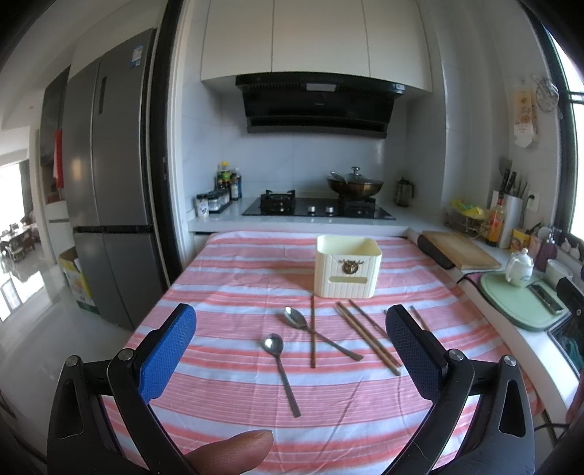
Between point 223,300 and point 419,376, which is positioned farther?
point 223,300

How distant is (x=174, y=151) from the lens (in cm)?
81.0

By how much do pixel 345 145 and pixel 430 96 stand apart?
0.67 m

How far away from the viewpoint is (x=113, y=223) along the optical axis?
0.95m

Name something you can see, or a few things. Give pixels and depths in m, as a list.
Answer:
- single chopstick [313, 347]: 0.410 m
- cream utensil holder [346, 268]: 0.524 m
- pink striped tablecloth [233, 292]: 0.577 m
- fridge [106, 182]: 0.870 m

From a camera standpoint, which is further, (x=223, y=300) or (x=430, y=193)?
(x=430, y=193)

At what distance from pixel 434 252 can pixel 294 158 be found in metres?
1.05

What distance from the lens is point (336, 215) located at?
1.06m

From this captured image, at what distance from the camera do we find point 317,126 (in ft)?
4.08

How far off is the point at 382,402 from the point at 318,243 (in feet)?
1.37

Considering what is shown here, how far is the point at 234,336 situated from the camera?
1.412 feet

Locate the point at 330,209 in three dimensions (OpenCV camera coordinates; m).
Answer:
(0.195, -0.158, 1.079)

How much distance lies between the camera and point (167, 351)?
0.08 m

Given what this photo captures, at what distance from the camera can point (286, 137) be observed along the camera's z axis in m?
1.36

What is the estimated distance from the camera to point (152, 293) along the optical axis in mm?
1077

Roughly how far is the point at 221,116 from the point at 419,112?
1.29 metres

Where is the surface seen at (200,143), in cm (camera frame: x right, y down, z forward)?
(-48.0, -52.8, 105.5)

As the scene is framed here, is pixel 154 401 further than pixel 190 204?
No
